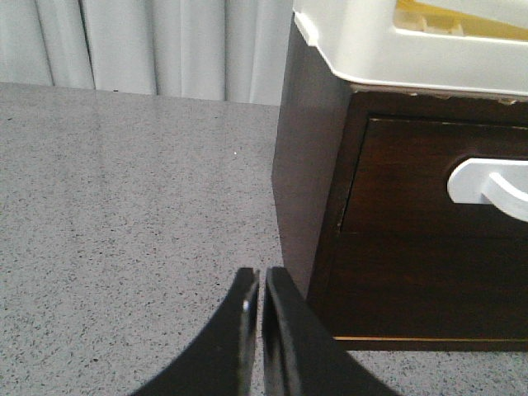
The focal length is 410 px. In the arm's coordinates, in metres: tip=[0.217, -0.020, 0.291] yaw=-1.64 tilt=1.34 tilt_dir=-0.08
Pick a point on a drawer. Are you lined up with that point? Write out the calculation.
Drawer: pixel (409, 157)
Spot straight below the gripper: below the image
Offset right in the image ≈ 0.085 m
Offset up in the image ≈ 0.120 m
Image right, in the arm's axes = (cos(yaw), sin(yaw)) = (cos(-1.64), sin(-1.64)) = (-0.069, -0.998)
Image up, in the arm's axes = (-sin(yaw), cos(yaw)) = (0.998, -0.069)
Move = offset right * image right + offset up * image up = 0.085 * (-0.069, -0.998) + 0.120 * (0.998, -0.069) = (0.114, -0.093) m
Target = tip + move = (0.217, -0.020) + (0.114, -0.093) = (0.331, -0.113) m
Distance to move = sqrt(0.114^2 + (-0.093)^2) = 0.147 m
Lined up (within 0.02 m)? 0.147 >= 0.02, so no
